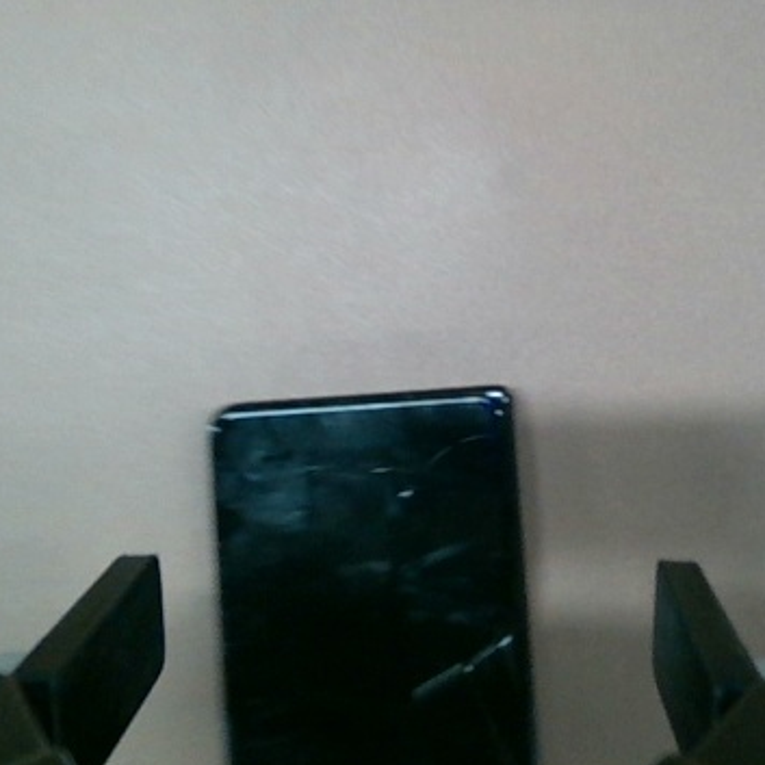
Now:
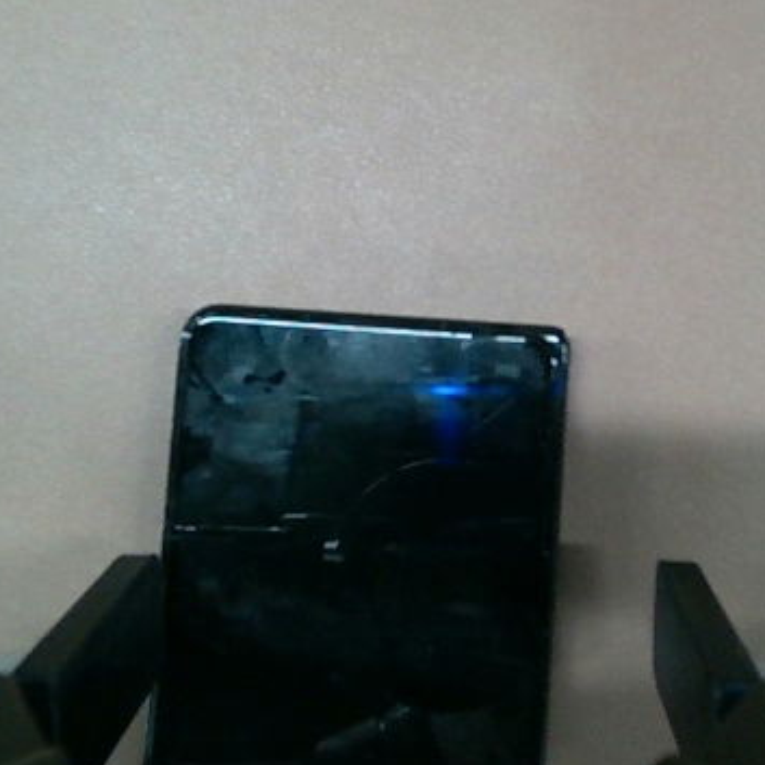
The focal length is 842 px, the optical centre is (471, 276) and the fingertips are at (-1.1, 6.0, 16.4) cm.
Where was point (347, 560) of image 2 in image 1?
[359, 591]
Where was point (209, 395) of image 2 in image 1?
[236, 476]
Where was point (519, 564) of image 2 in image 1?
[496, 576]
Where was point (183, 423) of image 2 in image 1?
[220, 500]
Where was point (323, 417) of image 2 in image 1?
[326, 481]
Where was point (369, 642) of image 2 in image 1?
[386, 651]
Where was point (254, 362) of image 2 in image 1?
[267, 446]
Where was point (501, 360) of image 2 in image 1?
[458, 418]
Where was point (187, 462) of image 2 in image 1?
[227, 530]
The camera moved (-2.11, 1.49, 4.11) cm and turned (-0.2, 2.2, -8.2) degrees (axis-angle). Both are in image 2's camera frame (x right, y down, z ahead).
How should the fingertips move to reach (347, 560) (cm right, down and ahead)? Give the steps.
Same point in image 1: (359, 591)
Lens distortion: small
Without the rotation = (359, 591) rotated by (0.2, -2.2, 8.2) degrees = (282, 568)
Parallax in x = 282 − 347 = -65 px
Pixels from centre = 282 − 471 = -189 px
Depth = (focal length × move right − pixels from centre × move ahead) / parallax = (842 × (-2.11) − (-189) × 4.11) / (-65) = (-1776.62 − (-776.79)) / (-65) = -999.83 / (-65) = 15.4 cm
Right of the camera = (x − centre x) × depth / focal length = (347 − 471) × 15.4 / 842 = -2.3 cm
Down from the camera = (y − centre y) × depth / focal length = (560 − 276) × 15.4 / 842 = 5.2 cm
From the fingertips = (right, down, depth) − fingertips = (-2.3, 5.2, 15.4) − (-1.1, 6.0, 16.4) = (-1.2, -0.8, -1.0) cm
Between the fingers? yes
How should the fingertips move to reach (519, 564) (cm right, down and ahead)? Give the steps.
Same point in image 1: (496, 576)
Lens distortion: small
Without the rotation = (496, 576) rotated by (0.2, -2.2, 8.2) degrees = (421, 571)
Parallax in x = 421 − 519 = -98 px
Pixels from centre = 421 − 471 = -50 px
Depth = (focal length × move right − pixels from centre × move ahead) / parallax = (842 × (-2.11) − (-50) × 4.11) / (-98) = (-1776.62 − (-205.5)) / (-98) = -1571.12 / (-98) = 16.0 cm
Right of the camera = (x − centre x) × depth / focal length = (519 − 471) × 16.0 / 842 = 0.9 cm
Down from the camera = (y − centre y) × depth / focal length = (564 − 276) × 16.0 / 842 = 5.5 cm
From the fingertips = (right, down, depth) − fingertips = (0.9, 5.5, 16.0) − (-1.1, 6.0, 16.4) = (2.0, -0.5, -0.4) cm
Between the fingers? yes
